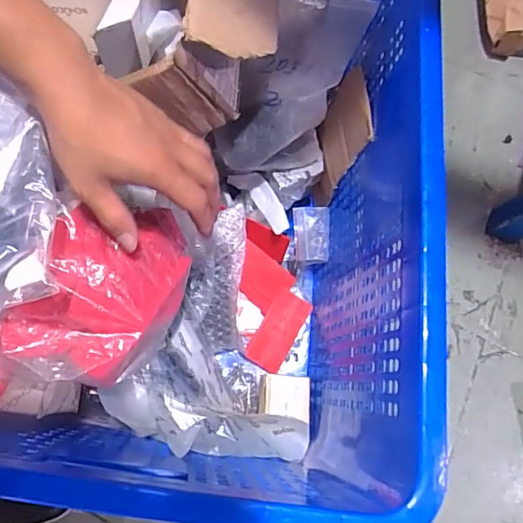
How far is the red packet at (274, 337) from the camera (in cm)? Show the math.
Edge pixels: (299, 297), (258, 366)
Real size ≈ 10.3 cm
Size in the image = √((299 − 258)² + (366 − 297)²) = 80 px
Focal length ≈ 470 px
Distance from the camera = focal length × real size / size in the image = 470 × 10.3 / 80 = 60.5 cm
